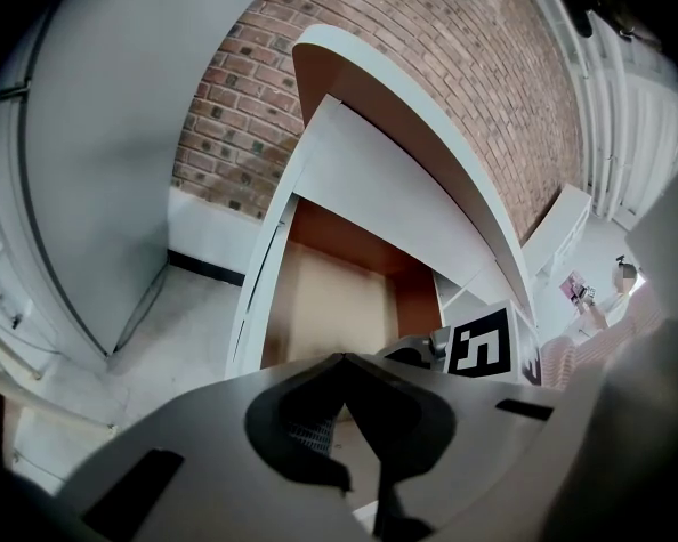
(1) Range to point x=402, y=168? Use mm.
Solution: 129 mm.
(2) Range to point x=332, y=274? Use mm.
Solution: 312 mm.
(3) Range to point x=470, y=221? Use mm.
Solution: 173 mm.
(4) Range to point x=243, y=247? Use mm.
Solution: 689 mm.
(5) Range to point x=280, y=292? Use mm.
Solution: 244 mm.
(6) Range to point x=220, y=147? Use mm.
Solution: 461 mm.
